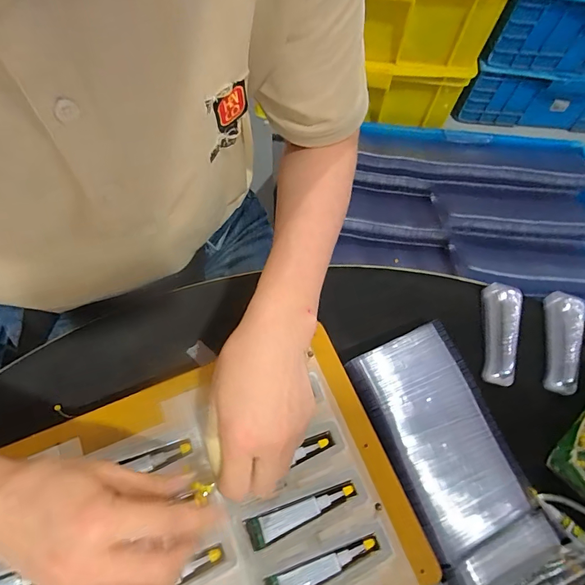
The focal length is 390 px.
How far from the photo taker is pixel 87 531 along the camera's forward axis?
207mm

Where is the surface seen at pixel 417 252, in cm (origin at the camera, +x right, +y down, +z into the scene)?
(20.9, -6.7, 65.2)

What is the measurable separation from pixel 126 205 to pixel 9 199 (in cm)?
6.0

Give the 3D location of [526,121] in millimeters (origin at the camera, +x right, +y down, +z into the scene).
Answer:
(460, -336, 766)

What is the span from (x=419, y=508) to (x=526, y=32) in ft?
2.299

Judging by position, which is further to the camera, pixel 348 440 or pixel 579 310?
pixel 579 310

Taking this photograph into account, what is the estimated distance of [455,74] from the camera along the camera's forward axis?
640 mm

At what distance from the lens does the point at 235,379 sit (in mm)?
257

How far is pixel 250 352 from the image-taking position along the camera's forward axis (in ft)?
0.853

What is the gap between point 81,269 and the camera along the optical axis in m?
0.299

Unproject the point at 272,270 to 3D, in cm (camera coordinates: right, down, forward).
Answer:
(-1.4, -1.6, 27.9)

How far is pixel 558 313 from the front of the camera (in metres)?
0.410

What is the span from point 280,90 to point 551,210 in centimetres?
59.9

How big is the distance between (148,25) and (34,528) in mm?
264

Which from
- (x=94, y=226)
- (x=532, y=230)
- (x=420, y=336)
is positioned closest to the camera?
(x=94, y=226)

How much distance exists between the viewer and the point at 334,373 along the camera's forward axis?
1.166 ft

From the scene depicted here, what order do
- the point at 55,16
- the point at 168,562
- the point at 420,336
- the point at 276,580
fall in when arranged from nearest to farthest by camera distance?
the point at 55,16 → the point at 168,562 → the point at 276,580 → the point at 420,336

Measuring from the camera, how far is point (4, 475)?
0.762ft

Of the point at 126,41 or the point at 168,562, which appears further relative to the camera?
the point at 168,562

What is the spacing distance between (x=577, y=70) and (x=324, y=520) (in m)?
0.794

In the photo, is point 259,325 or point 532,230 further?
point 532,230

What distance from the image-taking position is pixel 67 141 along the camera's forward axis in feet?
0.654

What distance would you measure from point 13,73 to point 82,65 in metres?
0.028
